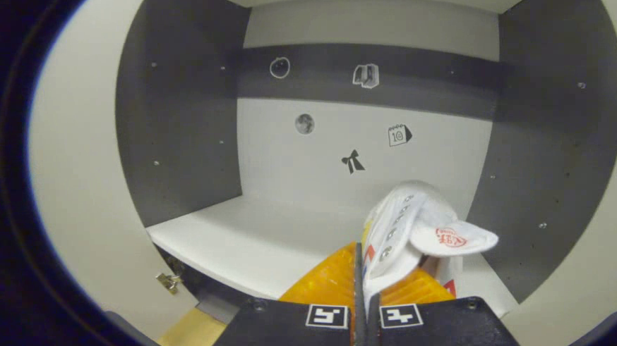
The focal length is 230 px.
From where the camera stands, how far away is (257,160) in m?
0.473

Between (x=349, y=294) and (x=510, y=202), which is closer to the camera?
(x=349, y=294)

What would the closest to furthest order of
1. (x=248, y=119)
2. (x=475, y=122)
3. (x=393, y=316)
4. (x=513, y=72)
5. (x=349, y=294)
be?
(x=393, y=316) < (x=349, y=294) < (x=513, y=72) < (x=475, y=122) < (x=248, y=119)

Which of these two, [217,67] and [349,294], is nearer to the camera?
[349,294]

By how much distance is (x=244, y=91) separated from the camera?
42.7cm

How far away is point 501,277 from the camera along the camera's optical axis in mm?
177

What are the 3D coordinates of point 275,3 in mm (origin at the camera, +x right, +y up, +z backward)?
(-99, 390, -339)

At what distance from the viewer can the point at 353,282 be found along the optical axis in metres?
0.101

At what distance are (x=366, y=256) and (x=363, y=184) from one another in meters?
0.292

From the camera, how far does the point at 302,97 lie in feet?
1.272

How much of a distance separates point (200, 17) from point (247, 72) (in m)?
0.178

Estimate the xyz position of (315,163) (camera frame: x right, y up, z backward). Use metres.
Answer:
(0.012, 0.021, -0.425)

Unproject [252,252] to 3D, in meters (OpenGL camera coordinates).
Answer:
(-0.083, -0.124, -0.289)

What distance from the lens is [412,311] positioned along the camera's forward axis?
0.063 m

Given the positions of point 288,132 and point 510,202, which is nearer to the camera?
point 510,202

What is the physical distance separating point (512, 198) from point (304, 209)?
0.376m

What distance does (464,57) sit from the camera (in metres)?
0.255

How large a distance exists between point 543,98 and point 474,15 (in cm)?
23.8

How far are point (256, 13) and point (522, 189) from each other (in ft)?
1.938

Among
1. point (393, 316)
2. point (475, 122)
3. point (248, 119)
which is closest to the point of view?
point (393, 316)

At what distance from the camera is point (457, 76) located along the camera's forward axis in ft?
0.895

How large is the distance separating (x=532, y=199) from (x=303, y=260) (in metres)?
0.293

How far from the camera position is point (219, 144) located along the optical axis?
0.427m
